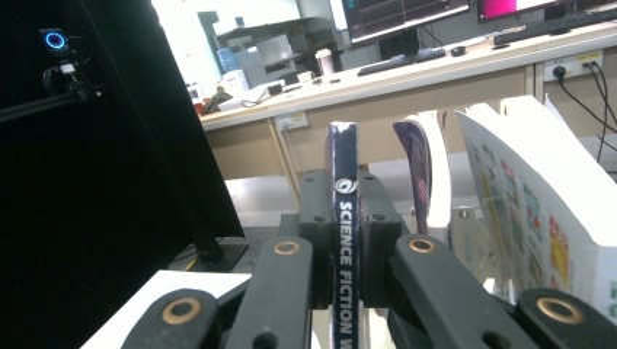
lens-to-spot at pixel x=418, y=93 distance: 1.40 m.
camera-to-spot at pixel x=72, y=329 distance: 1.21 m.
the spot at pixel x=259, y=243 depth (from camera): 1.86 m.
